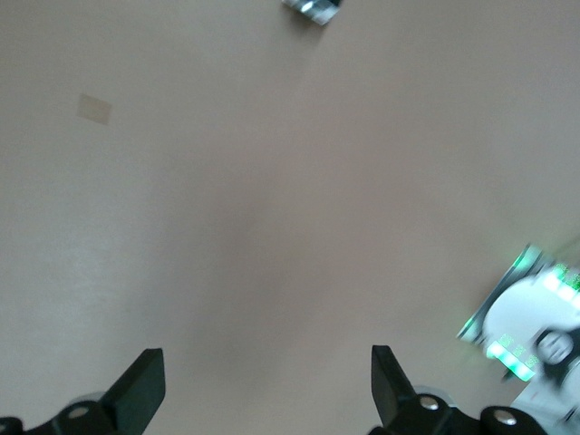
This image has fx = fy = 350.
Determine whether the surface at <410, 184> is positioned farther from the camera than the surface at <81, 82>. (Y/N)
Y
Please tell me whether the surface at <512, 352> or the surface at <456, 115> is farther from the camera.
the surface at <512, 352>
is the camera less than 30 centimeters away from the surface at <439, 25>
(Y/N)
N
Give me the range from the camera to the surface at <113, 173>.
39.3 centimeters
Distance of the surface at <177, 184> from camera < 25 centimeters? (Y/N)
N
